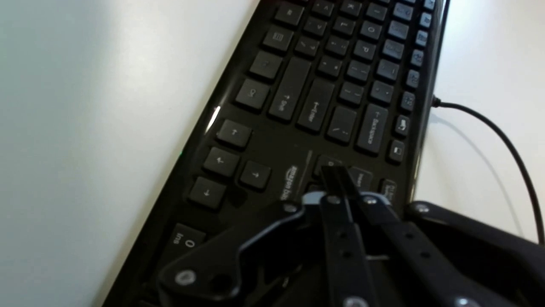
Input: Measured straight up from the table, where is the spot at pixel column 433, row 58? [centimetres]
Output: approx. 2.1 centimetres
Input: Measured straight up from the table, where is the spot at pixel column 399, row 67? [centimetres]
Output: approx. 2.0 centimetres
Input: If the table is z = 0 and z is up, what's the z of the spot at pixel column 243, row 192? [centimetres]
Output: approx. 1.7 centimetres
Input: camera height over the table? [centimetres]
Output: approx. 18.7 centimetres
